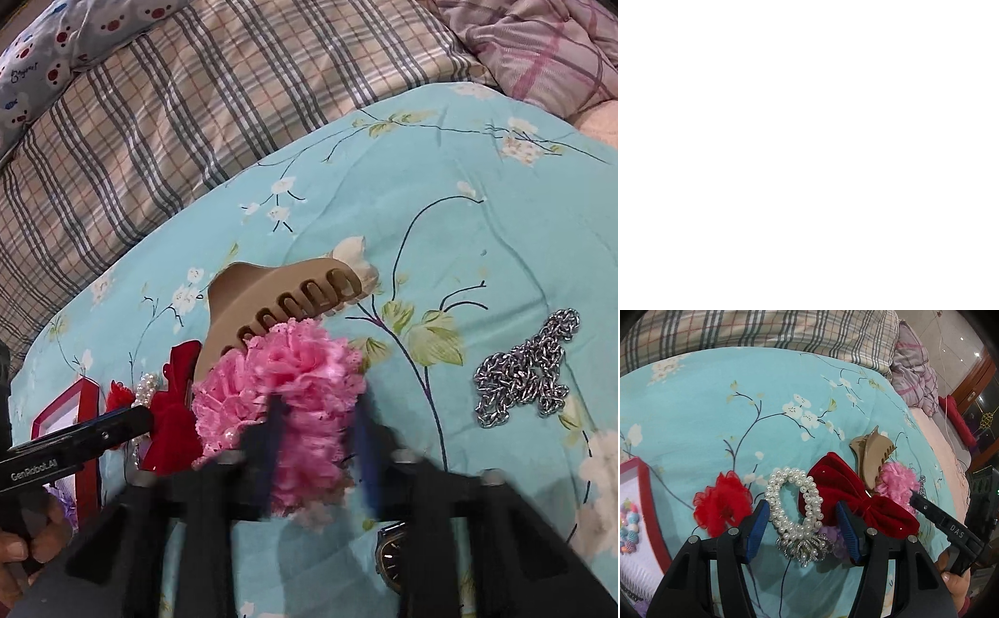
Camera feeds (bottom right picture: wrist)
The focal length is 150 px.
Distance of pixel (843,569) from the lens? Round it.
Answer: The distance between the camera and pixel (843,569) comes out to 12 cm.
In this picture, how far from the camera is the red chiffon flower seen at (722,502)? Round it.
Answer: The red chiffon flower seen at (722,502) is at a depth of 10 cm.
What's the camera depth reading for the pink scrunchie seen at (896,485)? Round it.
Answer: Measured from the camera, the pink scrunchie seen at (896,485) is 14 cm away.
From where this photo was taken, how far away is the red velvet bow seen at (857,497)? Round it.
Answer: In camera coordinates, the red velvet bow seen at (857,497) has a depth of 13 cm.
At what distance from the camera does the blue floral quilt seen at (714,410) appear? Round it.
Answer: The camera is separated from the blue floral quilt seen at (714,410) by 13 cm.
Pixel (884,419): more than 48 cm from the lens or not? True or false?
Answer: False.
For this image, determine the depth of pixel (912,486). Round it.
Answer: From where the picture was taken, pixel (912,486) is about 14 cm away.
